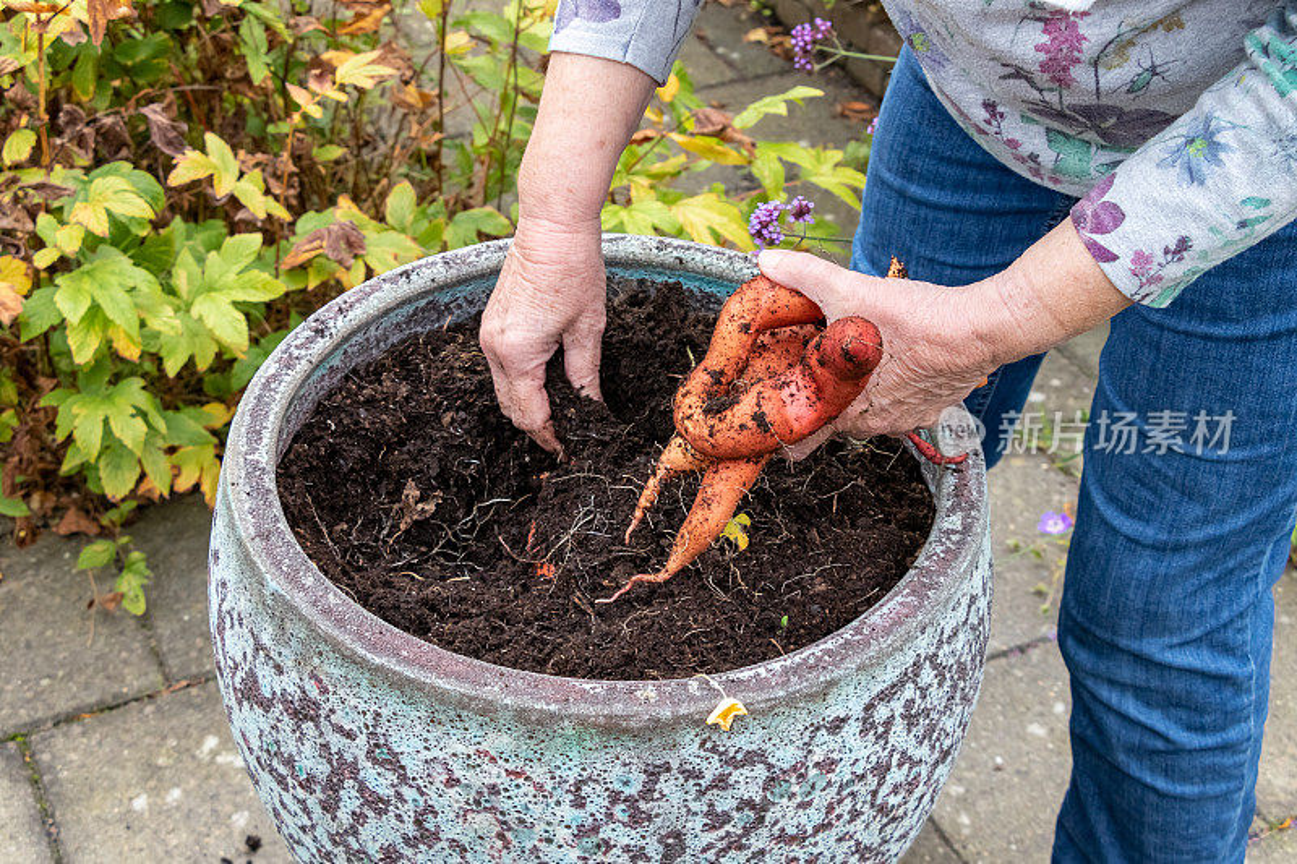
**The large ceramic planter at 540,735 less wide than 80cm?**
yes

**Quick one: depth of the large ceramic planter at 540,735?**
Close to 110.6cm.

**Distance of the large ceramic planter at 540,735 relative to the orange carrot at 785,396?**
It's about 25.9cm.

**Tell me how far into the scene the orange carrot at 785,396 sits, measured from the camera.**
Roughly 116.9cm from the viewpoint.

